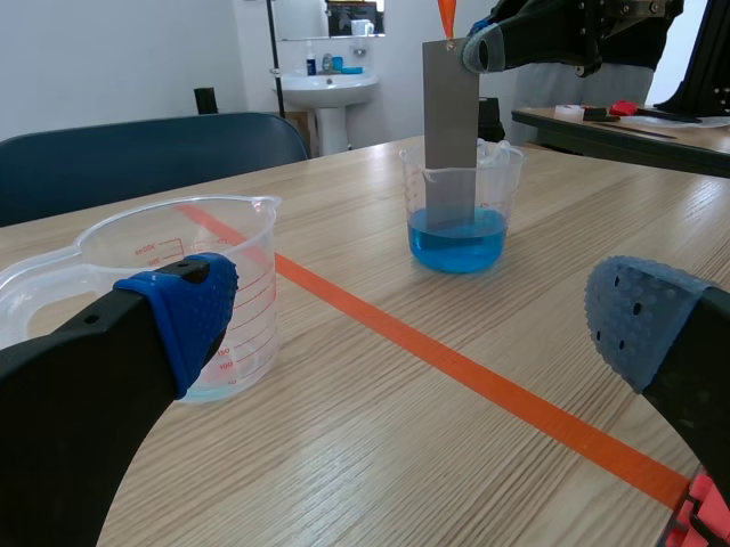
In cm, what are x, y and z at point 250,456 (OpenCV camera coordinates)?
(-5.3, 7.9, 20.1)

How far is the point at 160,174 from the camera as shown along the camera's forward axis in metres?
0.641

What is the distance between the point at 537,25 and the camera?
277 millimetres

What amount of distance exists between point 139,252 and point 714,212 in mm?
534

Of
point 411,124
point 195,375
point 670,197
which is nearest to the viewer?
point 195,375

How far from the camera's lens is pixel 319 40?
244.6cm

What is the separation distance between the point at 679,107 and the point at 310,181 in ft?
2.772

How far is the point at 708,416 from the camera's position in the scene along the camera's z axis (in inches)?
3.10

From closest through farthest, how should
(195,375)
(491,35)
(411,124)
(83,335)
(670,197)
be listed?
(83,335) < (195,375) < (491,35) < (670,197) < (411,124)

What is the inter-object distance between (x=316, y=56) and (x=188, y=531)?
2677 millimetres

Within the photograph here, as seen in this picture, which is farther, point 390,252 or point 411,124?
point 411,124

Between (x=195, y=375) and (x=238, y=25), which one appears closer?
(x=195, y=375)

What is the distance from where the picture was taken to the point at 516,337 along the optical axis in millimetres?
276

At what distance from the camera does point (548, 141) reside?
1009mm

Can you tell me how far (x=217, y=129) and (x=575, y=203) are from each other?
0.521 metres

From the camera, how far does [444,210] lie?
1.058ft

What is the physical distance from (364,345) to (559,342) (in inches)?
4.64

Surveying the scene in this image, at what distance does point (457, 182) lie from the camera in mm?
307

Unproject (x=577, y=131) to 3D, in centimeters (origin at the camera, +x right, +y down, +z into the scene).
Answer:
(42.1, -30.3, 89.7)

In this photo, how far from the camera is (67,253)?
0.198 metres

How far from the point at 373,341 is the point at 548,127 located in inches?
34.89

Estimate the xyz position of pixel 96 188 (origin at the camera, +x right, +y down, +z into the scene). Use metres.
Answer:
(-0.364, -0.125, 0.594)

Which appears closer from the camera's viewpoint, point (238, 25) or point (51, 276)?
point (51, 276)
